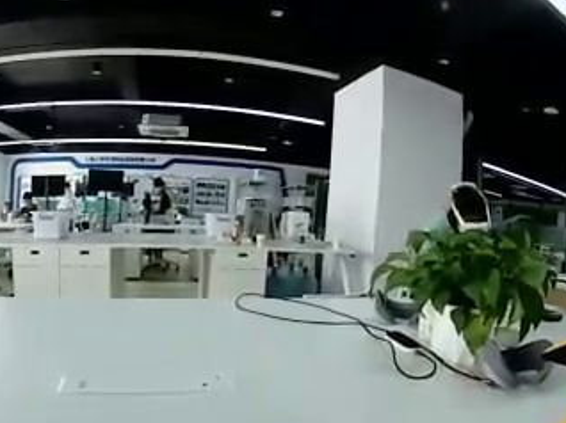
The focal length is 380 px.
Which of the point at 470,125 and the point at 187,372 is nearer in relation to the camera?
the point at 187,372

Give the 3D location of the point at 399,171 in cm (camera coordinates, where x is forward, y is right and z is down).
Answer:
(321.4, 102.6, -37.3)

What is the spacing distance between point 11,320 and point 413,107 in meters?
3.354

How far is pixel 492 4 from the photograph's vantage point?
82.97 inches

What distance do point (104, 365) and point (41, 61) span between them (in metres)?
4.033

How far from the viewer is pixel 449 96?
3.313 meters

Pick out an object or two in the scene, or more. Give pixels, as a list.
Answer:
- cable (344, 320)

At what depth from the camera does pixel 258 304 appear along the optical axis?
1.088 metres

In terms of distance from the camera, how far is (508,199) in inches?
196.05

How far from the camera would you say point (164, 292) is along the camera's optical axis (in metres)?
3.785

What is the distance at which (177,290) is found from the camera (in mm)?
3915

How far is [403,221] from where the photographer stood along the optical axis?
322.6 cm

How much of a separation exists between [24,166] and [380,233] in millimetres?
5116

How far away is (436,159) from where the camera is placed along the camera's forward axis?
3.292 m

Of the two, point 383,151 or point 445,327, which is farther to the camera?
point 383,151

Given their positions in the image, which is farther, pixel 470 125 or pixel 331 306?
pixel 470 125

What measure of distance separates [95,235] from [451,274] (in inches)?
116.32

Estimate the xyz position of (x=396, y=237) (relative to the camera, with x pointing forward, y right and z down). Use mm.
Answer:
(3213, 996, 209)
